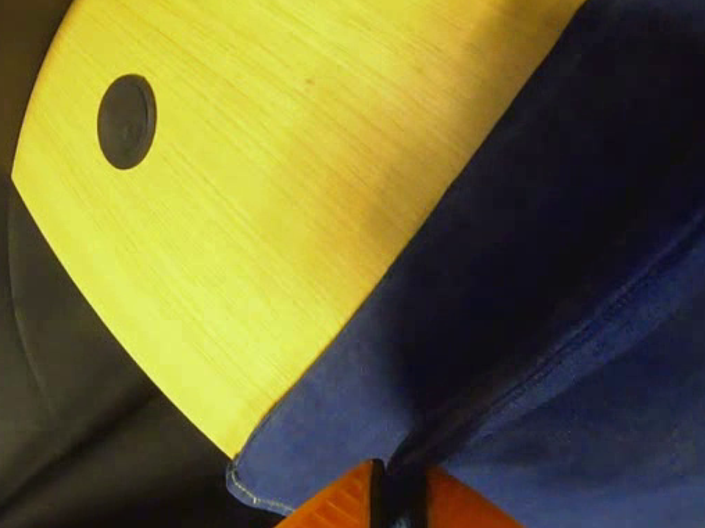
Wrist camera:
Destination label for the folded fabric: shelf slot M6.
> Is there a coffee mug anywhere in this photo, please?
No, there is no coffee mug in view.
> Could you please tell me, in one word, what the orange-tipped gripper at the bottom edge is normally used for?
Grasping
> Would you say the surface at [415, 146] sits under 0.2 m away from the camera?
yep
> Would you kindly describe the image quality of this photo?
The photo looks a little soft and grainy, with a strong yellow cast in the brighter area.
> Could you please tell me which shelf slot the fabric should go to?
The fabric should go to shelf slot M6.
